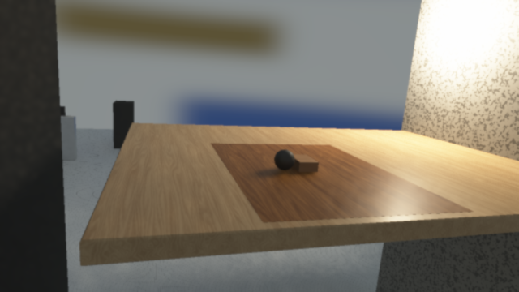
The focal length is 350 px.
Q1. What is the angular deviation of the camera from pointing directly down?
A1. around 78 degrees

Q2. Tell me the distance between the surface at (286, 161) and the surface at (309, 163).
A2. around 0.05 m

